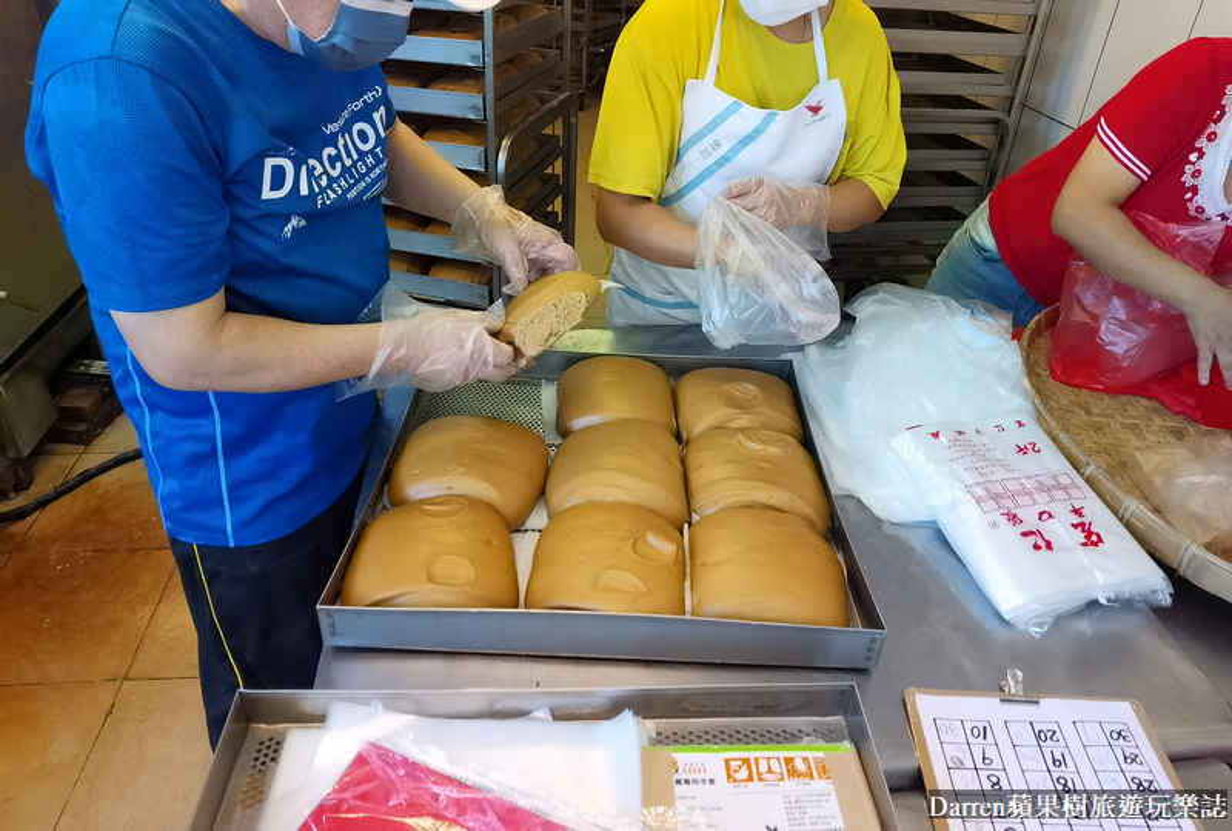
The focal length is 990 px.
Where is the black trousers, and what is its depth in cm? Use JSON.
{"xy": [261, 608], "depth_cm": 136.0}
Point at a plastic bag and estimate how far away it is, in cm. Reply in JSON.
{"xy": [1027, 519], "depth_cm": 122.0}
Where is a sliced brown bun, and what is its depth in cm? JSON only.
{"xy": [549, 310], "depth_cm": 130.7}
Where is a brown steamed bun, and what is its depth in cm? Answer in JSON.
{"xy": [435, 559], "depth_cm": 111.2}
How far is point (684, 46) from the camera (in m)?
1.59
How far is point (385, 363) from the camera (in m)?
1.20
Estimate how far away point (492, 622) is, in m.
1.06
